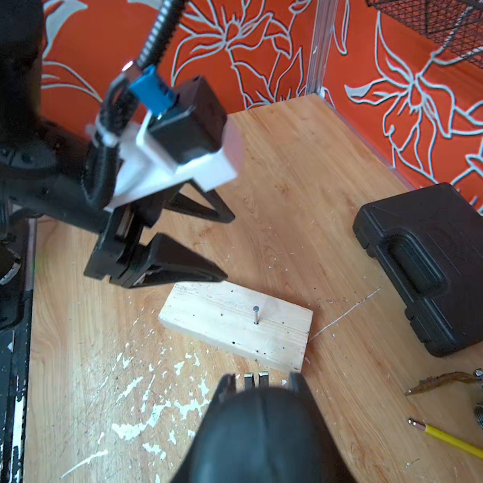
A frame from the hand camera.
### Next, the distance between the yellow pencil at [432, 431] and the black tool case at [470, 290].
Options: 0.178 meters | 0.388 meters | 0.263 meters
0.178 meters

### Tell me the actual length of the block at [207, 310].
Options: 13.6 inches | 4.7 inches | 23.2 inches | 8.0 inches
8.0 inches

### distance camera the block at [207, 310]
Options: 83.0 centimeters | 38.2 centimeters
38.2 centimeters

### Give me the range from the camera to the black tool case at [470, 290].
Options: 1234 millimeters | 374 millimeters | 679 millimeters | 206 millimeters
374 millimeters

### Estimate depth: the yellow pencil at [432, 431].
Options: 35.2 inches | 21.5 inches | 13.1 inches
13.1 inches

